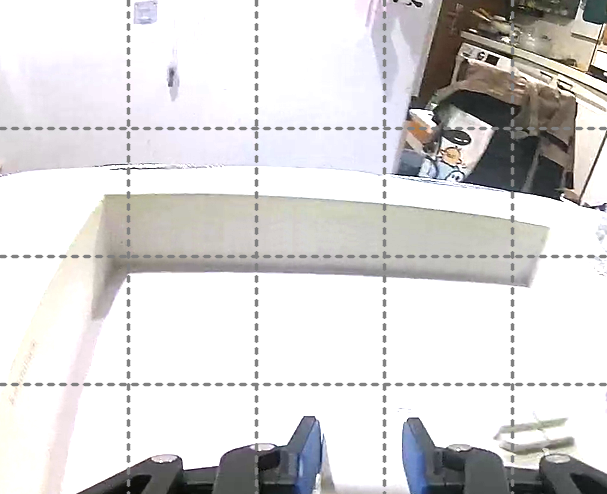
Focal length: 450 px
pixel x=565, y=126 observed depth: 1.106 meters
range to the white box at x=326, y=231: 0.288 meters
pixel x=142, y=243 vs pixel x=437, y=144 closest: pixel x=142, y=243
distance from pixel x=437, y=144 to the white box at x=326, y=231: 0.945 meters
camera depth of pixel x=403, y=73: 1.044 meters
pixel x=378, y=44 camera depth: 0.999 meters
